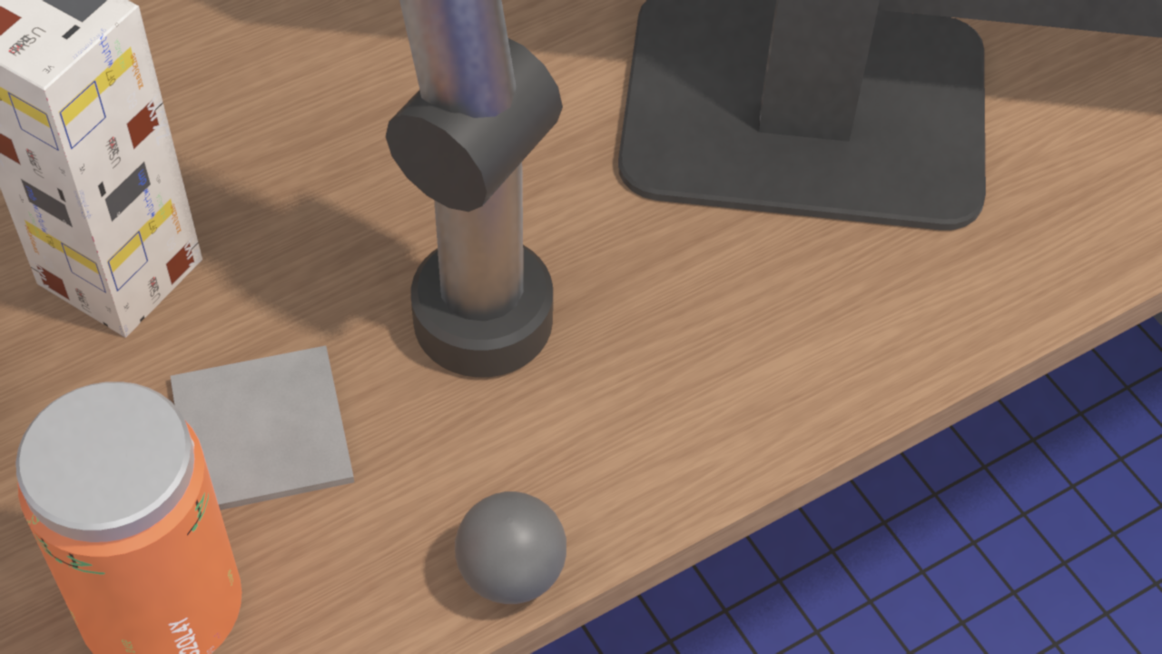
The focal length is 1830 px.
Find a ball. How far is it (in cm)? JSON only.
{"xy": [510, 548], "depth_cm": 89.8}
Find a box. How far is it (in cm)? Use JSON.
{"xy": [91, 158], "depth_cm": 91.7}
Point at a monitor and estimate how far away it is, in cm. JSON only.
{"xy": [814, 108], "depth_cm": 108.8}
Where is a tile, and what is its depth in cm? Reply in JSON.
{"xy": [267, 426], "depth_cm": 99.0}
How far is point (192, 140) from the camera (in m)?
1.112
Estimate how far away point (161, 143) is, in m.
0.965
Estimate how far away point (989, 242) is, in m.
1.079
